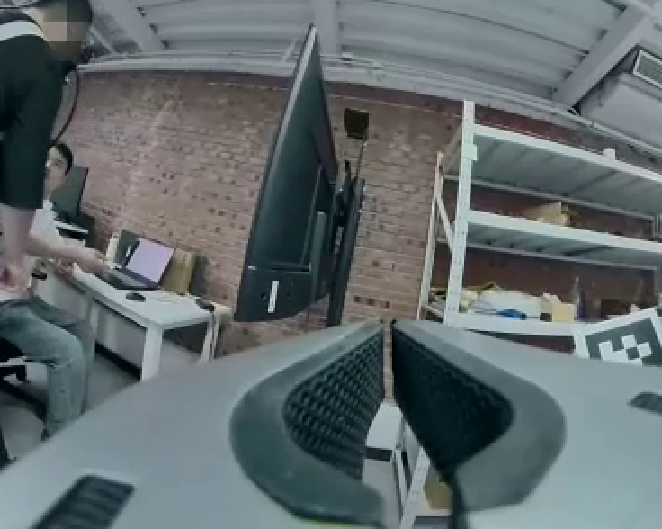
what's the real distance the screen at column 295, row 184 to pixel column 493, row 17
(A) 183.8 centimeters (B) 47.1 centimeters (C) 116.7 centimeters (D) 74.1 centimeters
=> A
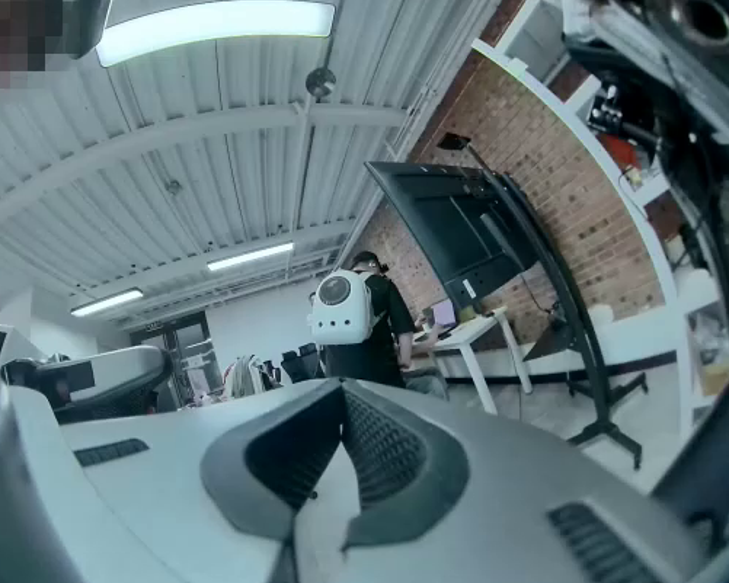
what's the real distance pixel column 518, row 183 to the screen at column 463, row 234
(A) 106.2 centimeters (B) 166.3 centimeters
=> A
